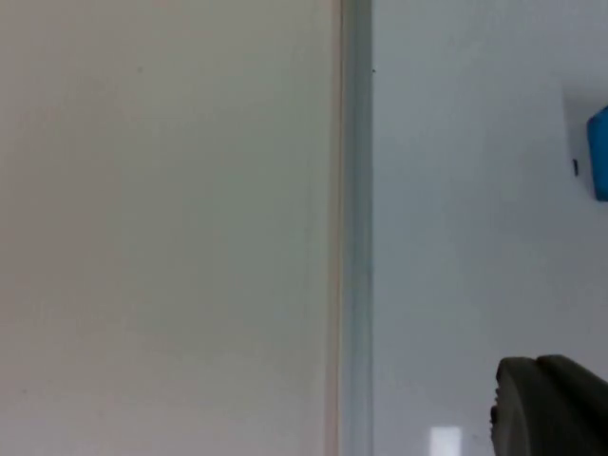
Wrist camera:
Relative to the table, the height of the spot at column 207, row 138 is 0.0 cm.
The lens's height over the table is 29.9 cm.
